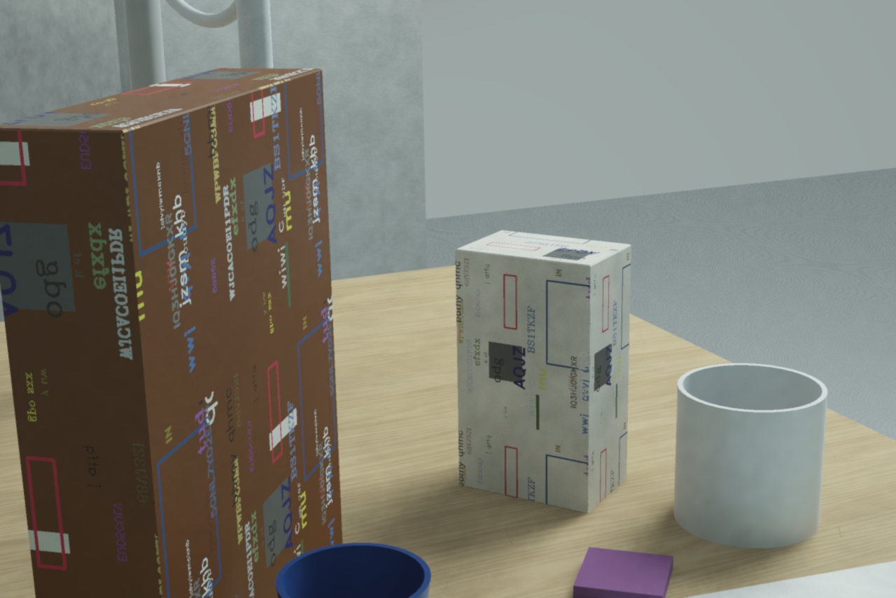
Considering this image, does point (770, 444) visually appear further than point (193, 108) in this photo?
Yes

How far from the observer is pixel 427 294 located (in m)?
1.38

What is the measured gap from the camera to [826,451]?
95.1cm

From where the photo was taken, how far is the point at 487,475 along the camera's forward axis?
0.89 meters

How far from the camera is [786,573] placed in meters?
0.77

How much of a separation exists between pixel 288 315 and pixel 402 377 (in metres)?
0.47

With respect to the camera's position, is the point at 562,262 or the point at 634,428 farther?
the point at 634,428

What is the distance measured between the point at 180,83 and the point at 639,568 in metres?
0.38

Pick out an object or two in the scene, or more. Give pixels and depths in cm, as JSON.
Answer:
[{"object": "box", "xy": [543, 367], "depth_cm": 84.7}, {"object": "mug", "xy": [749, 454], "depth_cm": 79.0}]

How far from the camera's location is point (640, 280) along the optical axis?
4.51 m

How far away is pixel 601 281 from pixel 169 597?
38.1 centimetres

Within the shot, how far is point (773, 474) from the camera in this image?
2.599 feet

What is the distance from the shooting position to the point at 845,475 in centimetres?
90.9

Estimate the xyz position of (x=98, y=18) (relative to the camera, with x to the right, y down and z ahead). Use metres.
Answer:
(-1.113, -0.893, 4.223)

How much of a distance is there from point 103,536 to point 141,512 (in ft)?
0.07

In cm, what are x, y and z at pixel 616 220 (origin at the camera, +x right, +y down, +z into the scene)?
(68.9, -31.9, 542.6)

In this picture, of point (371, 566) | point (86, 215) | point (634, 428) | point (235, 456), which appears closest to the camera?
point (86, 215)

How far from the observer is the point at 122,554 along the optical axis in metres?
0.53
